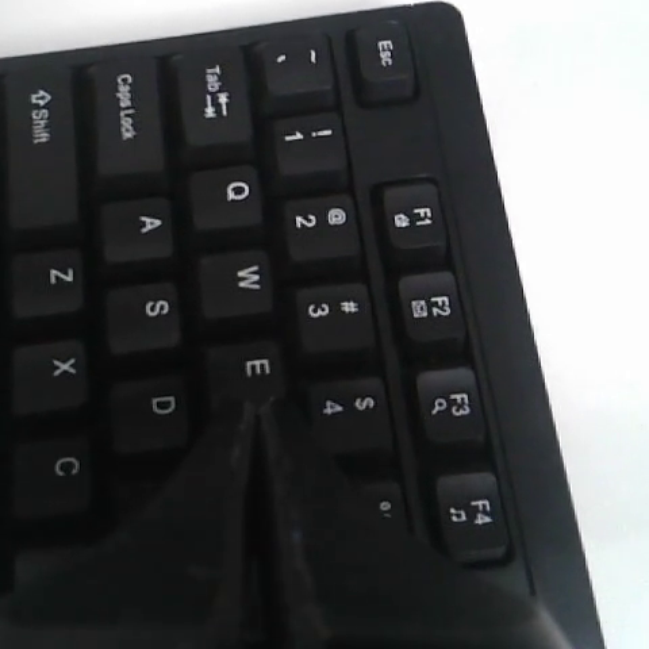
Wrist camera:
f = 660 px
Input: Would you say the end effector should go up or down, in its camera view, to point directly at the keyboard near [156, 311]?
Output: up
Input: how much further does the gripper need to advance to be level with the keyboard near [156, 311]
Output: ~0.024 m
Input: From the wrist camera view, is the keyboard near [156, 311] on the gripper's left side?
Output: yes
